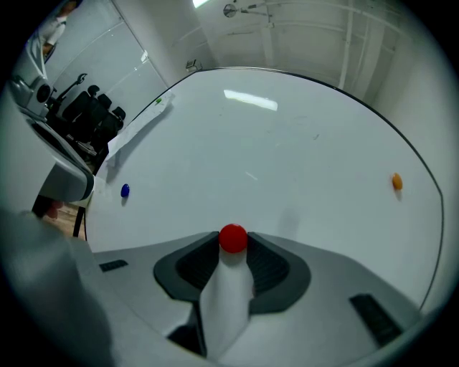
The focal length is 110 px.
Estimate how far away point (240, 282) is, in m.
0.088
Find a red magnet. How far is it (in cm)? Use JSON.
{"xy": [233, 237], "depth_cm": 9.0}
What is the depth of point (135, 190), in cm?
17.1
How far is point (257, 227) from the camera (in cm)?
10.6
